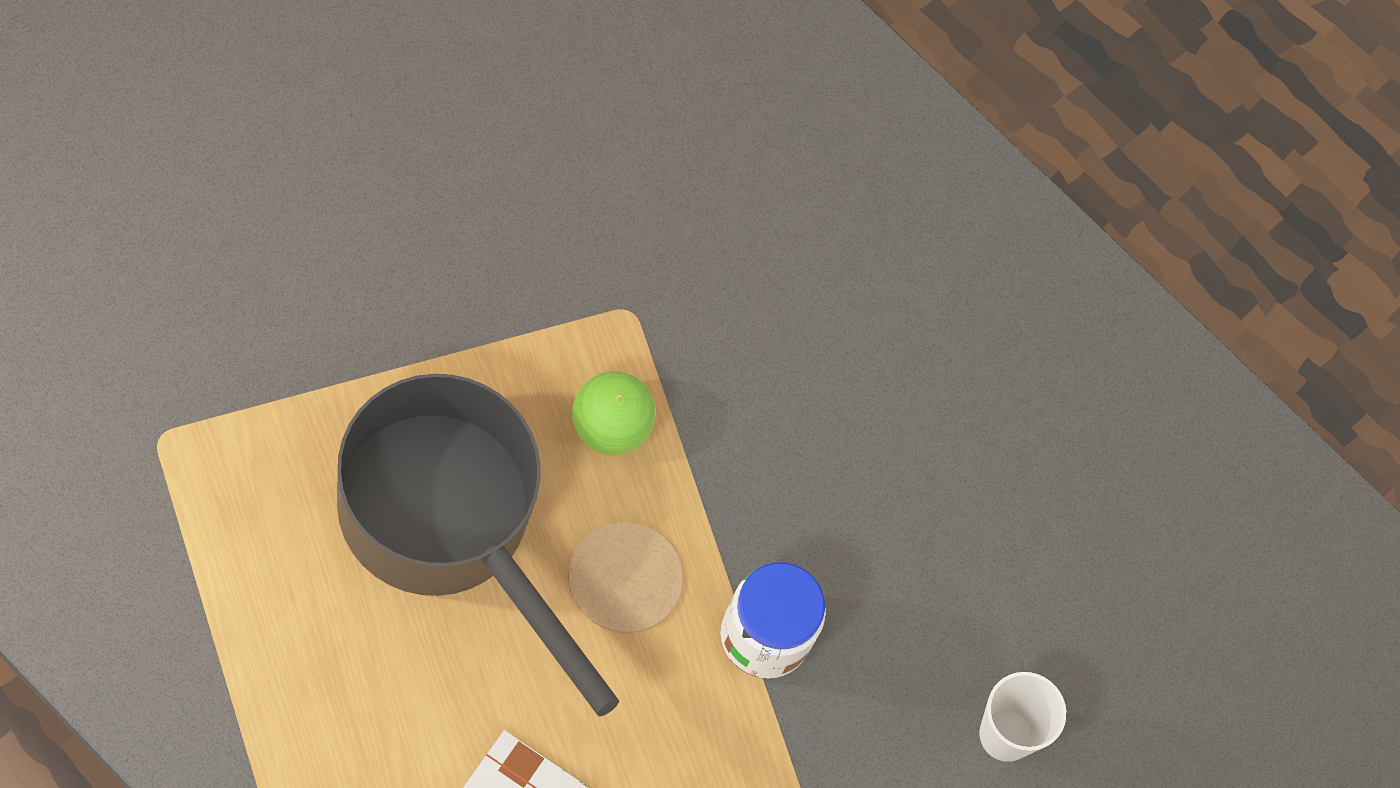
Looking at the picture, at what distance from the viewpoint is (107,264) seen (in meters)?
3.037

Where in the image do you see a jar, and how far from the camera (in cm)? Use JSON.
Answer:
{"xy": [773, 620], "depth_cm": 290.0}

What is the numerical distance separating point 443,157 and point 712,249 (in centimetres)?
25.4

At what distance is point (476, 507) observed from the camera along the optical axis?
3000mm

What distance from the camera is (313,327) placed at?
304.2 cm

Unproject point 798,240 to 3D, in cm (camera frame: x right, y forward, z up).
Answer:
(8.8, 312.9, 13.8)

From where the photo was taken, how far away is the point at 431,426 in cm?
302.0

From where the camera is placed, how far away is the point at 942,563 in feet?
9.983

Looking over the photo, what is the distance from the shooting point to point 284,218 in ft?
10.082

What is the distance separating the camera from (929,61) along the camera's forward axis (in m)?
3.982

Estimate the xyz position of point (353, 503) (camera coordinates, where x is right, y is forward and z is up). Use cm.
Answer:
(-29.7, 298.8, -9.4)

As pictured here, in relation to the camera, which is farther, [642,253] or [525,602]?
[642,253]

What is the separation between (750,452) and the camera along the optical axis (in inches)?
120.27

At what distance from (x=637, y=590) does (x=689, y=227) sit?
34.5 centimetres

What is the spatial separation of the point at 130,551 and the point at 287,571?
13.3cm

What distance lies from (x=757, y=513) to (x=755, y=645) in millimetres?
165

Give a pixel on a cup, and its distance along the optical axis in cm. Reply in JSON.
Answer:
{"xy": [1022, 716], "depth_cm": 300.1}
